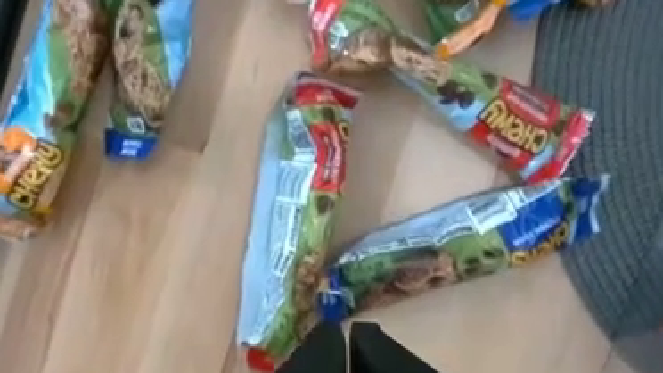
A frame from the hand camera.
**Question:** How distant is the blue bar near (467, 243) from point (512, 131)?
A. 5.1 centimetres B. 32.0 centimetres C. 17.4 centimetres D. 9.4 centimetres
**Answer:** A

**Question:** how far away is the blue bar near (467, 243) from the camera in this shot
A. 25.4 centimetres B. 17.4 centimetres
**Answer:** A

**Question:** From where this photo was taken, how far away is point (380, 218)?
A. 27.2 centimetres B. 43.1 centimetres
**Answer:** A

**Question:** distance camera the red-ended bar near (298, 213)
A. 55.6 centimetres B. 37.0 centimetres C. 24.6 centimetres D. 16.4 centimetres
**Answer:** C

